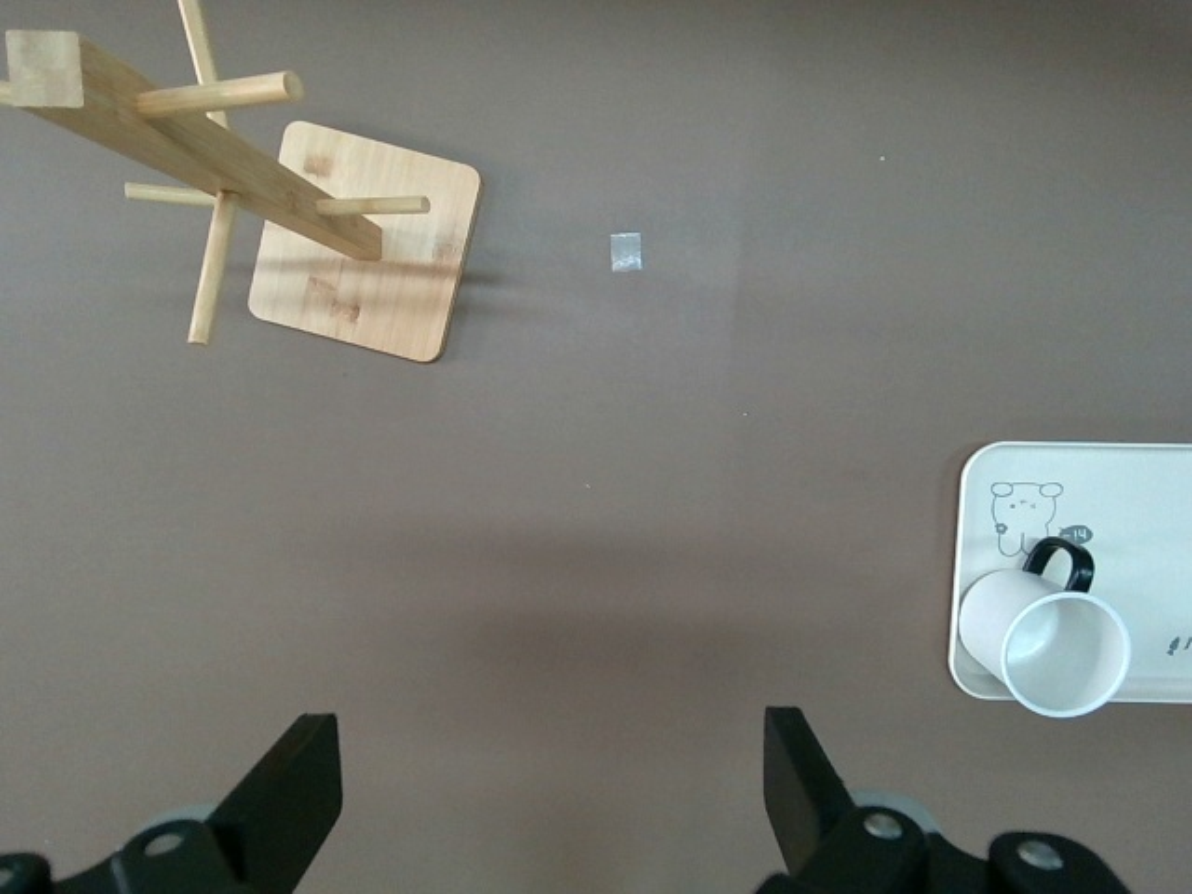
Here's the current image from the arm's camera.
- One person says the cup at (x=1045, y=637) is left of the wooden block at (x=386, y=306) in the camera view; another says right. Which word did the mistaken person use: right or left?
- left
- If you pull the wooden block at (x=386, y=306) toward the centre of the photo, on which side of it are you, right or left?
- right
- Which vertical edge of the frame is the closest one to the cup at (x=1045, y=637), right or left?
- right
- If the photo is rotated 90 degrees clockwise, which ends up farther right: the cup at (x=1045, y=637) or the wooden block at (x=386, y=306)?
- the wooden block
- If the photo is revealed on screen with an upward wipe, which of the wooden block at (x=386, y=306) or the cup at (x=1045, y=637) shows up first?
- the cup
